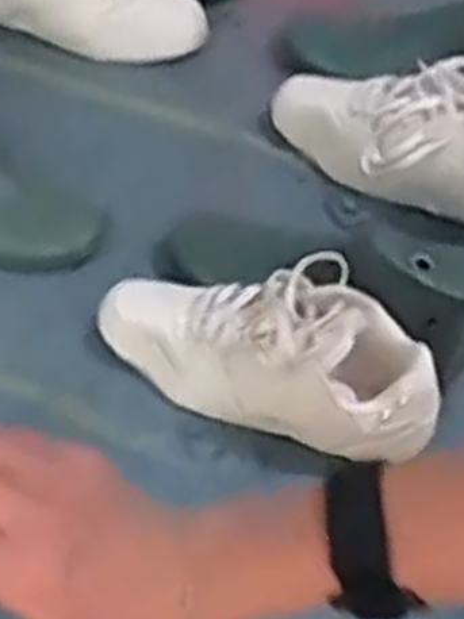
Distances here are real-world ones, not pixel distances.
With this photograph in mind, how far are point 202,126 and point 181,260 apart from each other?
20.6 centimetres

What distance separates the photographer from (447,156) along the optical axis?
948 mm

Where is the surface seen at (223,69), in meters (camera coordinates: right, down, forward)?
(-0.011, -0.237, 1.129)

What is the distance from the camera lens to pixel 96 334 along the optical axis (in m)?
0.856

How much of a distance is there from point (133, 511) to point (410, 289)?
442 mm

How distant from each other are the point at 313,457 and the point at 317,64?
470mm

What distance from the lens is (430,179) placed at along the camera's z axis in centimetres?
96.4

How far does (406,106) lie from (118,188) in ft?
0.897

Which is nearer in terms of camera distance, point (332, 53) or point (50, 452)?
point (50, 452)

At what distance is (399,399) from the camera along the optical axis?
0.767 metres

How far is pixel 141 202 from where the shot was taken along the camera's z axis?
1046 mm

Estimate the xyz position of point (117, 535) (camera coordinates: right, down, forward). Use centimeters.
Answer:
(-4.7, 9.2, 42.9)

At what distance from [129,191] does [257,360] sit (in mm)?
338

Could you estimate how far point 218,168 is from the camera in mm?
1052

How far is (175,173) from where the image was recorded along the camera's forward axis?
105.6 cm

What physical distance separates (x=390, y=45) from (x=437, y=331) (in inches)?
13.85

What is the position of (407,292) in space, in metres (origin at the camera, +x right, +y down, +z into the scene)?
(0.131, -0.011, 0.834)

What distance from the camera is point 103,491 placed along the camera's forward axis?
437 millimetres

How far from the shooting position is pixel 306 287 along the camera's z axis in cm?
82.6
